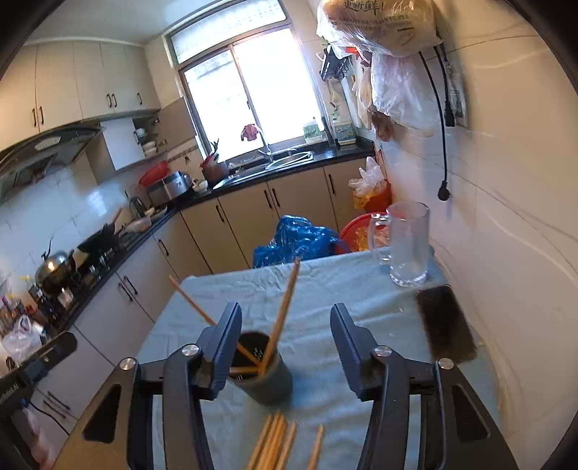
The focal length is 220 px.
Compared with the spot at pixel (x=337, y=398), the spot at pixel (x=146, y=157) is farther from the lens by 1.27 m.
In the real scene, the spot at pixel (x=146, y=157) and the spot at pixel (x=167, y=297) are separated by 1.22 m, point to point.
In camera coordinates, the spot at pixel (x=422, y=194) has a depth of 0.66 m.
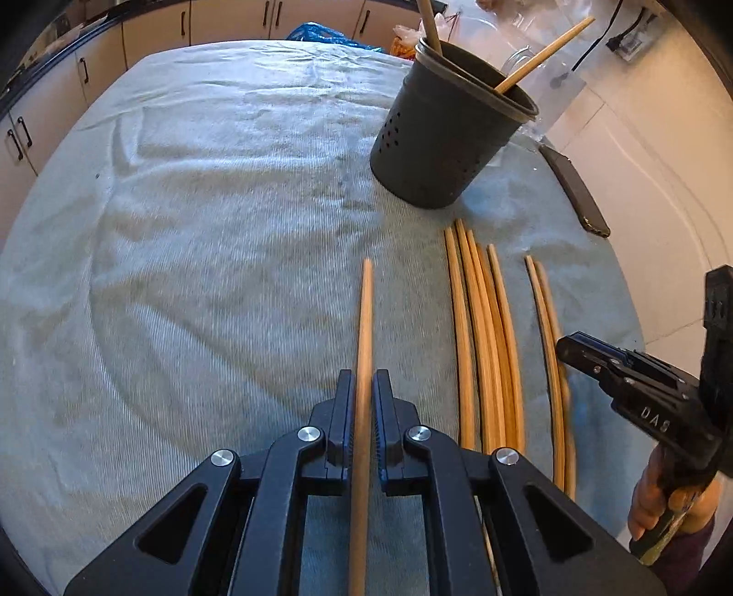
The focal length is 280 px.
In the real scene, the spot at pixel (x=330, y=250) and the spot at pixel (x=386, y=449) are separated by 0.11 m, point to point.
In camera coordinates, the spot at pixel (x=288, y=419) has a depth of 0.11 m.
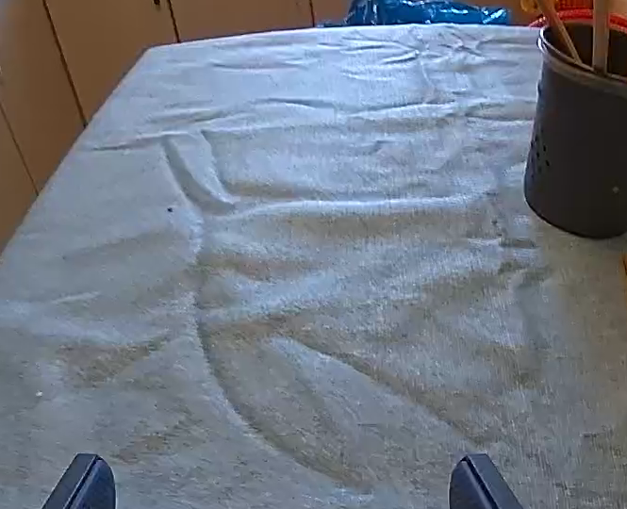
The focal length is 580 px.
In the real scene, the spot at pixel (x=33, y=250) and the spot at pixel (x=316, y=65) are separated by 0.30 m, point to point.
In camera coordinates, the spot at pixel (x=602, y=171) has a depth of 0.28 m.
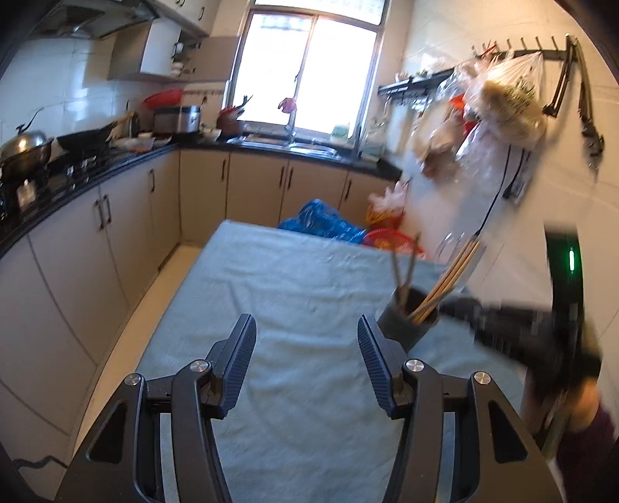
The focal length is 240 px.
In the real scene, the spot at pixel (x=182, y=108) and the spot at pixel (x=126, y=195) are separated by 0.69 m, point to point.
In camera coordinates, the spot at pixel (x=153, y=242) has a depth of 1.20 m.
